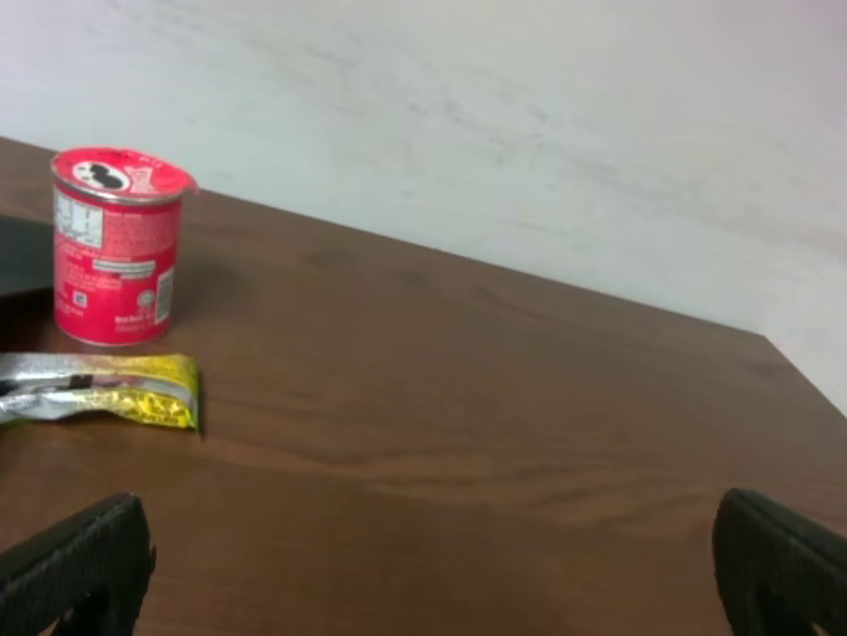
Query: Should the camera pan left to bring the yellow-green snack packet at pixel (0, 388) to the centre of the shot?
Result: Yes.
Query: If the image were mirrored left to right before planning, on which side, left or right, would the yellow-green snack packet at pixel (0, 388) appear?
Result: Right.
